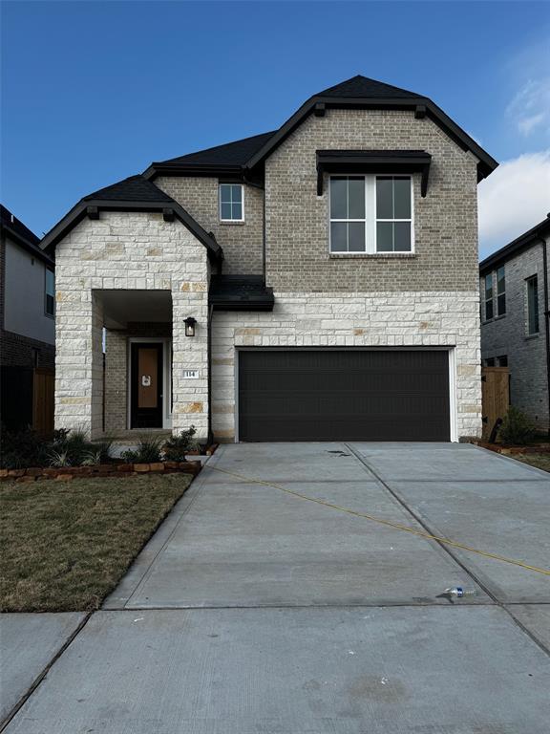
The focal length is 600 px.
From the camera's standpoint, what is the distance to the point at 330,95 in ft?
46.6

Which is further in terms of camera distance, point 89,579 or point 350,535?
point 350,535

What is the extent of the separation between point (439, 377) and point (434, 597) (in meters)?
10.4

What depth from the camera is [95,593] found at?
13.9ft

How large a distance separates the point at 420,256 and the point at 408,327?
5.58 feet

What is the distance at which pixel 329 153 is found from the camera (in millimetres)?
13805

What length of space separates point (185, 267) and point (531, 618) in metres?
10.6

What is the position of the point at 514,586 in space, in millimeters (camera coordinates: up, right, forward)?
(-1650, 1801, 4484)

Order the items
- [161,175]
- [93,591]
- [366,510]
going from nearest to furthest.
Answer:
[93,591] < [366,510] < [161,175]

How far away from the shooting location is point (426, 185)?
13.9 metres

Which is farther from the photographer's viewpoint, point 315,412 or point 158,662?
point 315,412

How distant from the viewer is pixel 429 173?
1400cm

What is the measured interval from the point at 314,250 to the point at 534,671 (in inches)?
461

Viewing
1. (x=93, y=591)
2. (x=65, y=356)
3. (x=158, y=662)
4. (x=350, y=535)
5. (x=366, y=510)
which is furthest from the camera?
(x=65, y=356)

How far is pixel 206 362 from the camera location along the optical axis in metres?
13.1

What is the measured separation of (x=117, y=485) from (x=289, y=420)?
601 cm

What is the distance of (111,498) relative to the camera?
301 inches

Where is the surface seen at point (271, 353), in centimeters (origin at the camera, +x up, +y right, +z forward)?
(33, -8, 1413)

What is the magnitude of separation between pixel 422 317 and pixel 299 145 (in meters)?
5.02

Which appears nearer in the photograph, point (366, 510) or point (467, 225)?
point (366, 510)

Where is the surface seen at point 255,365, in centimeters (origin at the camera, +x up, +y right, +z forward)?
(3, -46, 1410)

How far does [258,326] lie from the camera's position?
13.9 metres

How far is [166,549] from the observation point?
18.2ft
